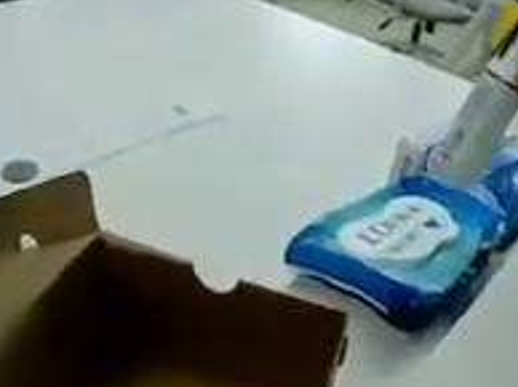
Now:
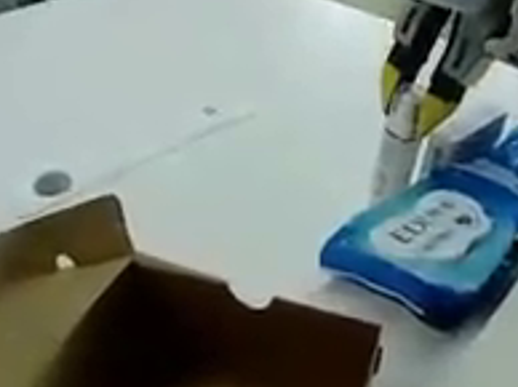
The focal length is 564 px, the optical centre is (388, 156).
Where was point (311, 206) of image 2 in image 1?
[277, 205]
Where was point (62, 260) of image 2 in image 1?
[26, 239]
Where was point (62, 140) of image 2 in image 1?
[30, 130]
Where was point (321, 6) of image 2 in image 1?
[297, 22]
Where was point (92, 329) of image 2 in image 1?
[53, 303]
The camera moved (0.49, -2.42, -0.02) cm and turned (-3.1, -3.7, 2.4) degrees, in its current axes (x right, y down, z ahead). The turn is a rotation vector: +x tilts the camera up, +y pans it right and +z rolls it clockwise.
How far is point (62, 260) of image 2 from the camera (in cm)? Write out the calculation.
In image 1: (26, 239)
Lens distortion: too large to triangulate
Depth ≈ 32.7 cm
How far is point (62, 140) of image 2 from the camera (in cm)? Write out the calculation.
In image 1: (30, 130)
Lens distortion: too large to triangulate
Depth ≈ 54.2 cm
